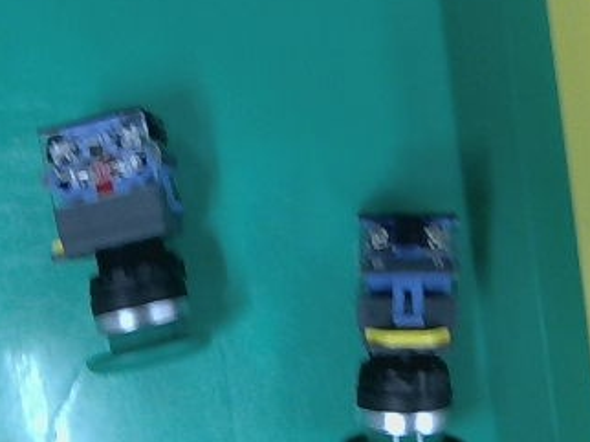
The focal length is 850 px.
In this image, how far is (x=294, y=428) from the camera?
28.3 centimetres

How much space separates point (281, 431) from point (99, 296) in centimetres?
7.7

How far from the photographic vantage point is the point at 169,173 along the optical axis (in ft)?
0.875

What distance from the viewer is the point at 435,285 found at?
24.4 cm

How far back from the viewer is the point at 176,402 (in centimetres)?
28.5

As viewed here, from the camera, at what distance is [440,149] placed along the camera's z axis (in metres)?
0.275

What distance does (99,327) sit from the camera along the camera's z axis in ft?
0.840

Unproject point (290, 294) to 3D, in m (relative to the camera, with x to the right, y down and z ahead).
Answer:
(-0.001, 0.024, 0.281)

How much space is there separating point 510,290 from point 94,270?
137 millimetres

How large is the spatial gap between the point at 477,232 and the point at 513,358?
43 mm

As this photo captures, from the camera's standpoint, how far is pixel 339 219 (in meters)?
0.278

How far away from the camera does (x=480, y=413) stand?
0.915 ft

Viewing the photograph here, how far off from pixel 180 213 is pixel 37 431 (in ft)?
0.293

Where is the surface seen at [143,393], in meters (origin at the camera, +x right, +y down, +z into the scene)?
(-0.050, 0.057, 0.285)

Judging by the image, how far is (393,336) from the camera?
0.240 metres

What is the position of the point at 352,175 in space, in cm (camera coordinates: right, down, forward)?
(1.9, -1.5, 27.7)

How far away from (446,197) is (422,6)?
0.203 ft

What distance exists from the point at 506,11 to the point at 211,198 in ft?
0.369
